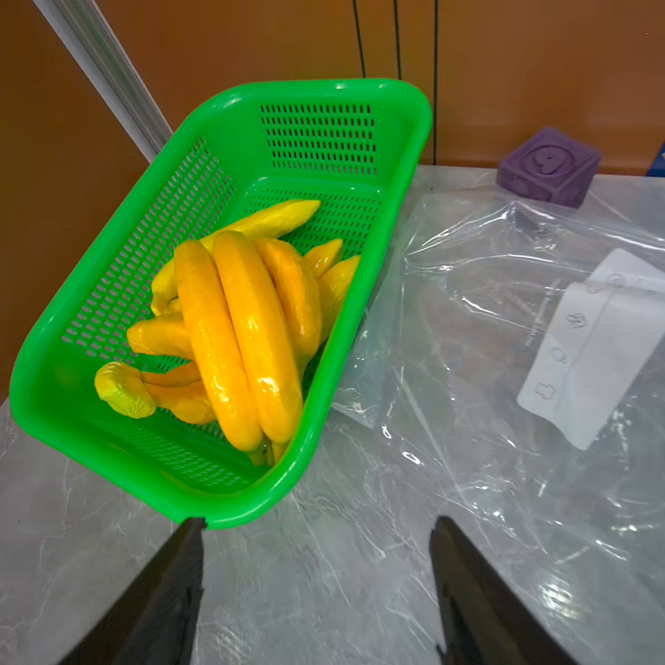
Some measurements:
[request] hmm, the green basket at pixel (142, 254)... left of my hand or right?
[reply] left
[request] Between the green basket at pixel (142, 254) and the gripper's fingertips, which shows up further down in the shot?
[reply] the gripper's fingertips
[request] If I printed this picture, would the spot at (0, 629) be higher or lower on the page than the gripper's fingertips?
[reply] lower
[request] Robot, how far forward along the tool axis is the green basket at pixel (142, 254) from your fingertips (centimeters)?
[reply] roughly 30.9 centimeters
